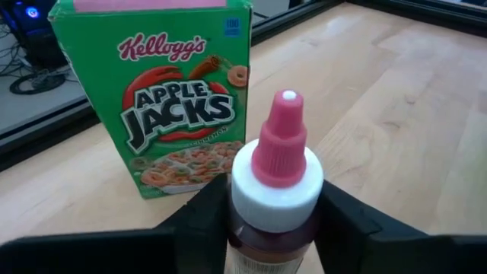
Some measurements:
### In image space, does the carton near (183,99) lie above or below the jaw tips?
The carton near (183,99) appears above the jaw tips in the picture.

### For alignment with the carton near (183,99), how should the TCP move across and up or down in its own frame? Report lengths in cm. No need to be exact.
In the gripper frame, pointing the fingers straight at the carton near (183,99) calls for a shift of 4cm to the left and 3cm up.

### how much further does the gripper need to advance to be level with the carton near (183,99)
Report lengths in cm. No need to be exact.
About 2cm along the axis.

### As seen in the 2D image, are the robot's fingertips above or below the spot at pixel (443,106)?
The robot's fingertips appear below the spot at pixel (443,106) in the 2D image.

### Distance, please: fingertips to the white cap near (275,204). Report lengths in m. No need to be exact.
My estimate: 0.04m.

